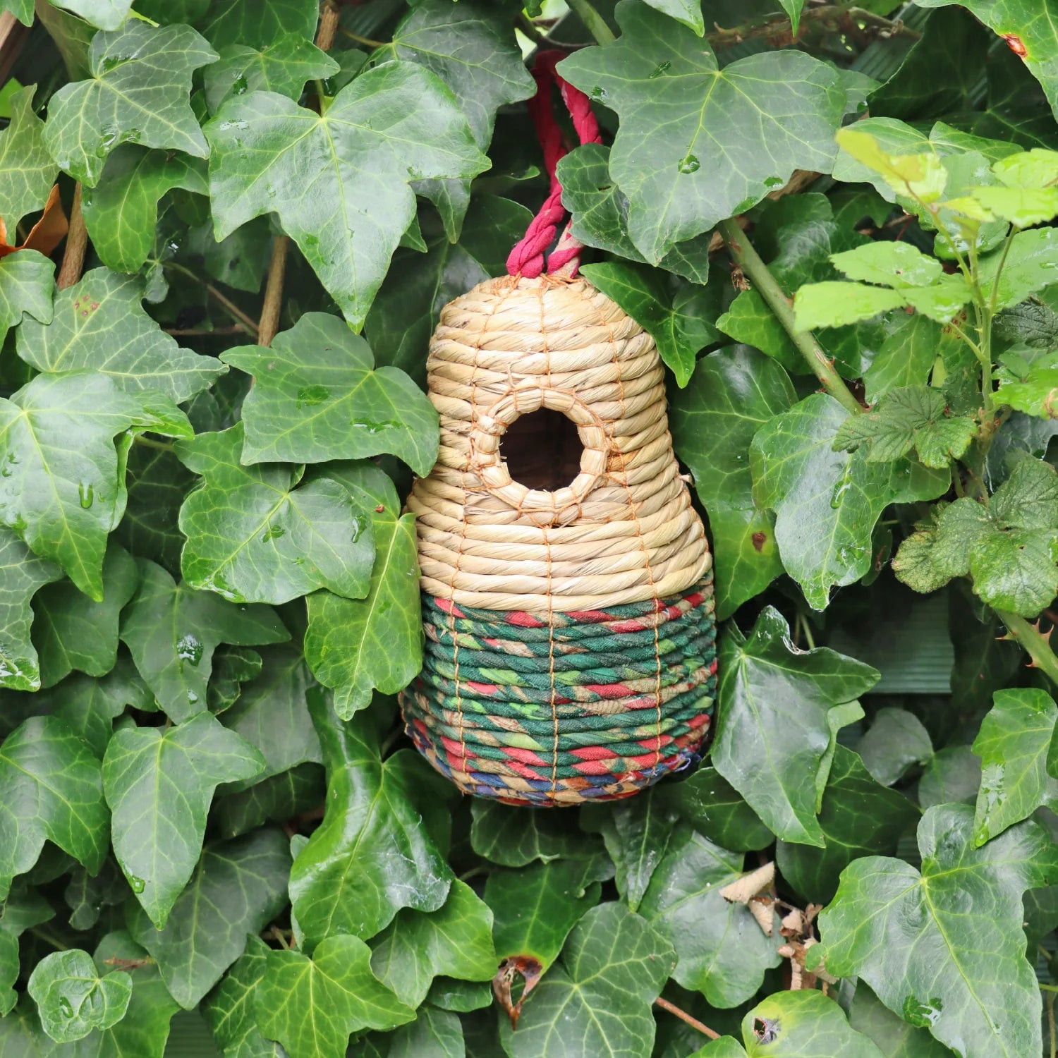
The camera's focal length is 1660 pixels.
**Question:** Measured side to side, is the woven birdhouse larger than 13 centimeters? Yes or no?
**Answer:** No

**Question:** How long is the woven birdhouse at its longest point in centimetres?
**Answer:** 18.6

**Question:** Tell me the distance between the camera and the ivy leaf at (338,171). I need it in centimetres.
**Answer:** 57.8

**Question:** For a two-finger grasp, how wide is the red hanging rope in centimetres?
**Answer:** 2.2

**Question:** Please compute the straight-line distance between the circular entrance hole at (542,450) and the red hanging rope at (551,156). I need it in centimetres.
**Answer:** 13.0

**Question:** I'm wondering whether the ivy leaf at (338,171) is less wide than 4 centimeters. Yes or no?
**Answer:** No

**Question:** Width of the circular entrance hole please. I need it in centimetres.
**Answer:** 3.4

**Question:** Roughly how far is the ivy leaf at (338,171) from the woven birdhouse at (558,554) in the actual scene in centimetres?
**Answer:** 15.3

